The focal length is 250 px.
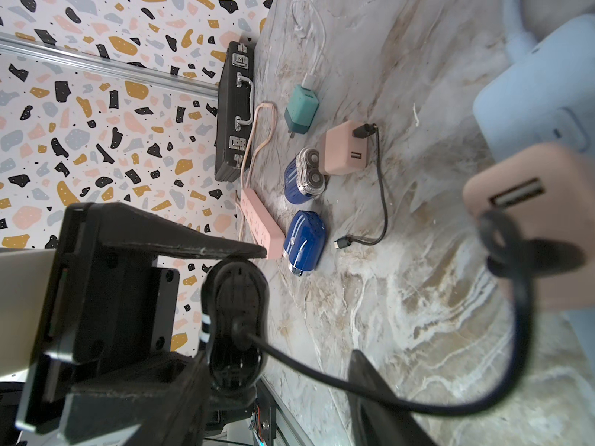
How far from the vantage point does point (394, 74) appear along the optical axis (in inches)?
8.42

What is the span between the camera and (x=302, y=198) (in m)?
0.308

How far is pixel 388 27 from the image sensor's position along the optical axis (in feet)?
0.726

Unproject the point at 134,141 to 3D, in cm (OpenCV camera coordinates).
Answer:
(-49.5, -23.0, 71.5)

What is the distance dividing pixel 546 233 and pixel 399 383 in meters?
0.170

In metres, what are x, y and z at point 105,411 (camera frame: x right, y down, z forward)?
(-0.081, 0.074, 0.098)

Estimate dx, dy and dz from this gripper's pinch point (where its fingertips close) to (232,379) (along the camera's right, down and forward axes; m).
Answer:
(-0.020, 0.009, 0.004)

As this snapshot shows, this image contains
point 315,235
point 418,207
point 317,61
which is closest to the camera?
point 418,207

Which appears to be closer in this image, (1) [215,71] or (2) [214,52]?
(2) [214,52]

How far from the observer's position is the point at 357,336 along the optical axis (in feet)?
0.794

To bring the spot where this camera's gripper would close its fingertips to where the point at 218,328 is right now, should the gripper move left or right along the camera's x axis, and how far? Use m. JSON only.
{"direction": "left", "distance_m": 0.024}

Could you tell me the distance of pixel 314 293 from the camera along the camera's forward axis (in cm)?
31.5

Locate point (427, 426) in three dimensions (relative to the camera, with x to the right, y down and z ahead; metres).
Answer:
(0.086, 0.127, 0.175)

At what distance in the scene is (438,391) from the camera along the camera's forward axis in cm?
17.0

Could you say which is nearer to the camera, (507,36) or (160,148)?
(507,36)

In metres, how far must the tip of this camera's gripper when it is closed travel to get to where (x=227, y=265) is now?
0.043

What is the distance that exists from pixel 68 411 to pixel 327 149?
24.4 centimetres

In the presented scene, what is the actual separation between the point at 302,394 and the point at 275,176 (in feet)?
1.051

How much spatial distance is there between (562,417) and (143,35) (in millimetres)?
894

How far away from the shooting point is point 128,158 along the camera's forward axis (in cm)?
70.7

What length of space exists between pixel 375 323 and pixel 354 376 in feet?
0.476

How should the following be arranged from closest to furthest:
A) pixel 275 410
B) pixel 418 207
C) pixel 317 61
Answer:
pixel 418 207, pixel 317 61, pixel 275 410

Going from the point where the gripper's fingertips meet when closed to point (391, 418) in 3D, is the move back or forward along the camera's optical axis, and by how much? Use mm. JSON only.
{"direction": "back", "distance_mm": 29}

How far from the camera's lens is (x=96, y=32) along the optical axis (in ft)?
1.958

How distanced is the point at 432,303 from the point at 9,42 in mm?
1045

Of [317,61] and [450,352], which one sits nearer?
[450,352]

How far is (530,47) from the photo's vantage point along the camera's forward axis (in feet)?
0.395
